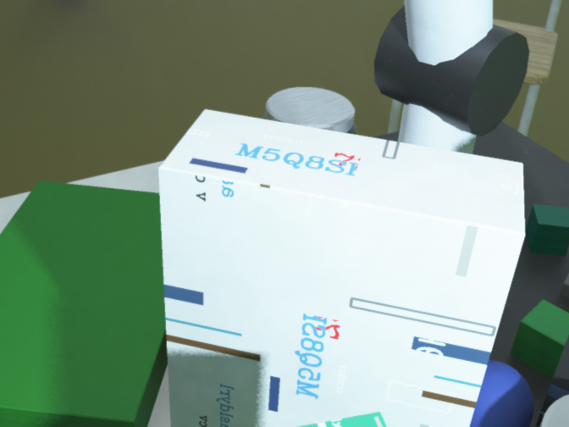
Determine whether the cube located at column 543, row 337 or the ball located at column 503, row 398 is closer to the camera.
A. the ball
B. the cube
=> A
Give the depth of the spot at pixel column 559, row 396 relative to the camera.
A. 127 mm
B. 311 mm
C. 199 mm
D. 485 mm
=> D
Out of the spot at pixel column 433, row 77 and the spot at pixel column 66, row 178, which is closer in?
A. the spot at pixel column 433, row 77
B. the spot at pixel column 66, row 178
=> A
